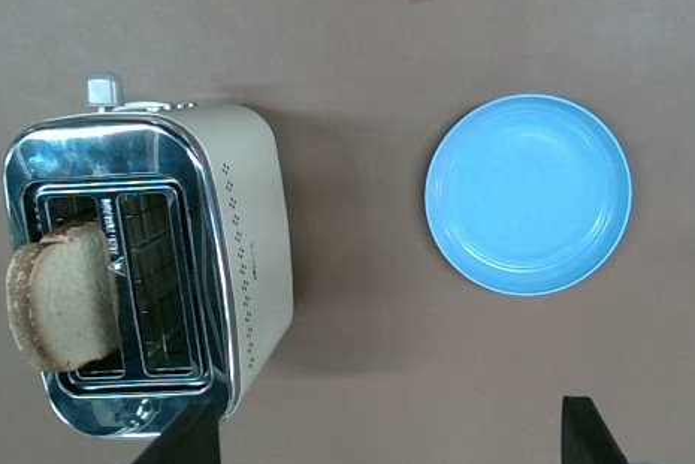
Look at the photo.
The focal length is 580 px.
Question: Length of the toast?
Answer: 9.8 cm

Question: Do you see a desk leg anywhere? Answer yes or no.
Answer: no

